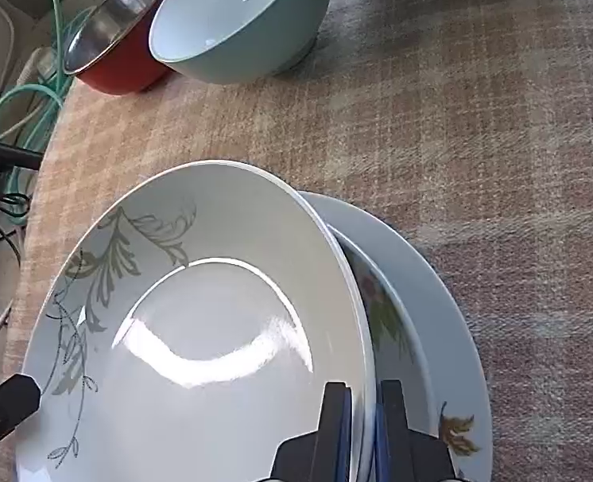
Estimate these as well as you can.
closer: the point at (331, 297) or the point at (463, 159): the point at (331, 297)
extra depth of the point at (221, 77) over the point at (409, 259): 8.1 centimetres
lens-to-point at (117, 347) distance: 20.8 centimetres
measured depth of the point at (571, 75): 18.3 centimetres
